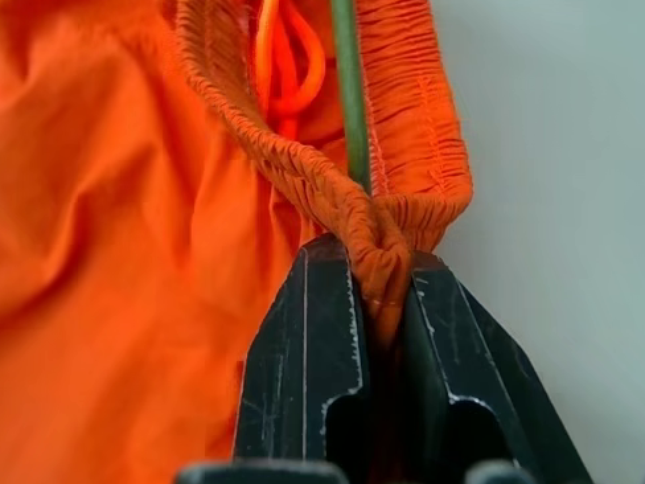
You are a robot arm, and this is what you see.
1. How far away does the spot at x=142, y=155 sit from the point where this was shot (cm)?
I'd estimate 13.7 cm.
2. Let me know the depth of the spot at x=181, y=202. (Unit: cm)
About 13.2 cm from the camera.
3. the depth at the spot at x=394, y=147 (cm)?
Its depth is about 12.2 cm.
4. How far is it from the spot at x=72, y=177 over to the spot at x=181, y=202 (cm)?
About 3.3 cm, straight-line.
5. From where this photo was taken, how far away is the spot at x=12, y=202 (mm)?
The depth is 136 mm.
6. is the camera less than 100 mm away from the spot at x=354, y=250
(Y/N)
Y
